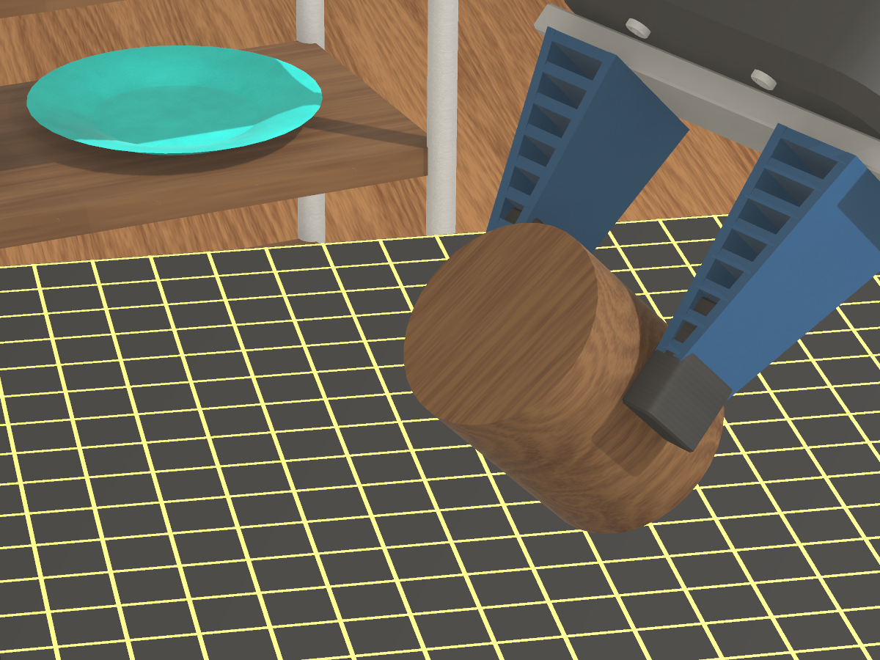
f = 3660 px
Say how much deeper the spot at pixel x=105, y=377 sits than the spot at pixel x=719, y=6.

~11.1 inches

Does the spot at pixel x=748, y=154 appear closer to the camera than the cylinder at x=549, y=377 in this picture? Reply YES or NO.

NO

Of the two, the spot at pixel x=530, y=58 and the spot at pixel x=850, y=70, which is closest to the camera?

the spot at pixel x=850, y=70

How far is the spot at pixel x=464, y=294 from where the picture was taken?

~27.1 inches

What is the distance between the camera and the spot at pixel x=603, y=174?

~28.3 inches

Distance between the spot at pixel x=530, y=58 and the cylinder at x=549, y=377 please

~112.4 inches

